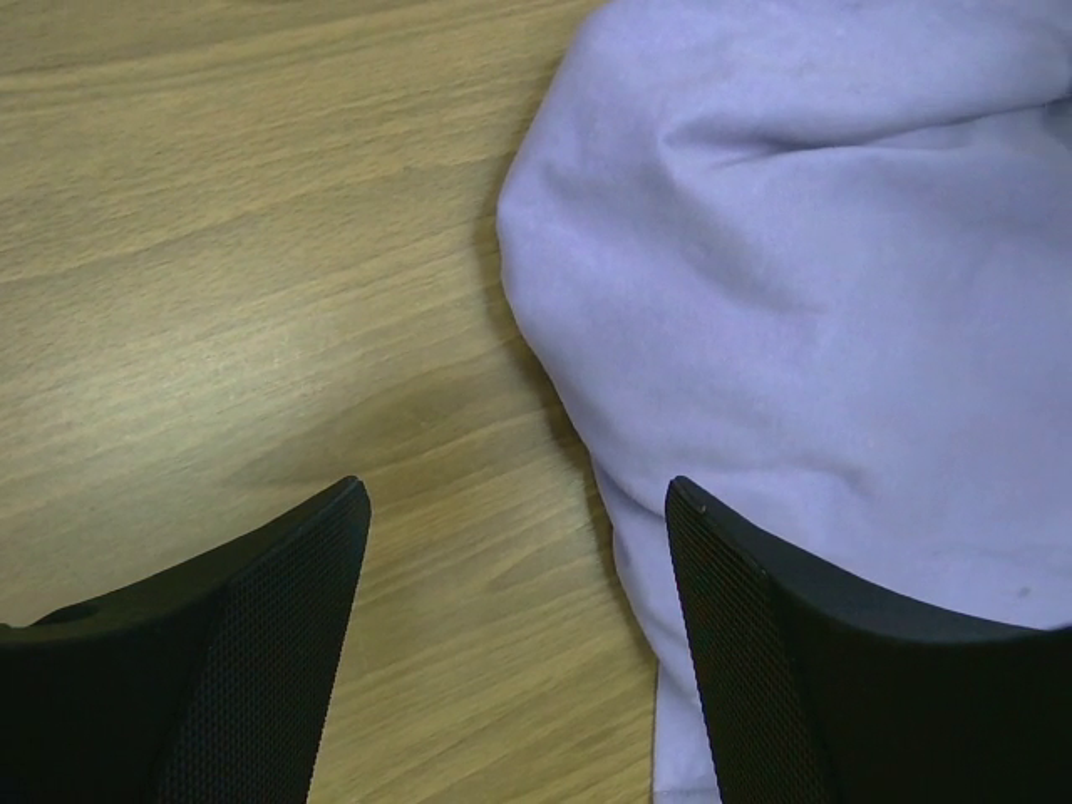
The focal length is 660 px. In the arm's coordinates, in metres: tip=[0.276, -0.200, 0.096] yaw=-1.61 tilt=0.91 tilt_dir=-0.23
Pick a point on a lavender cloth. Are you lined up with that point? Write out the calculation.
Lavender cloth: at (804, 252)
Going straight down, the gripper lands at: (465, 457)
Offset right in the image ~ 0.114 m
Offset up in the image ~ 0.072 m
Image right, in the arm's axes = (cos(yaw), sin(yaw)) = (cos(-1.61), sin(-1.61)) = (-0.039, -0.999)
Image up, in the arm's axes = (-sin(yaw), cos(yaw)) = (0.999, -0.039)
Move = offset right * image right + offset up * image up = 0.114 * (-0.039, -0.999) + 0.072 * (0.999, -0.039) = (0.067, -0.117) m
Goal = tip + move = (0.276, -0.200) + (0.067, -0.117) = (0.343, -0.317) m
Distance to move = sqrt(0.067**2 + (-0.117)**2) = 0.135 m
Lined up (within 0.02 m)? 0.135 >= 0.02, so no
